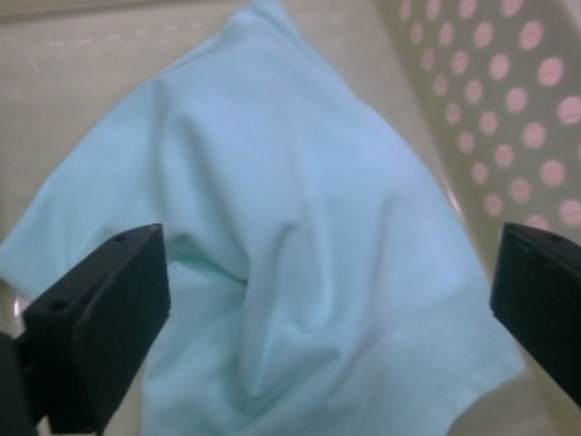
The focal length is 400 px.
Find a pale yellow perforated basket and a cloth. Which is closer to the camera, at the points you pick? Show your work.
Pale yellow perforated basket: pixel (487, 75), depth ≈ 15.5 cm
Cloth: pixel (331, 336), depth ≈ 11.5 cm
Comparison: 11.5 < 15.5
Closer to the camera: cloth
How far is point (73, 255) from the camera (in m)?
0.142
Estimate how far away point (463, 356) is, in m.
0.148
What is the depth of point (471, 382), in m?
0.147
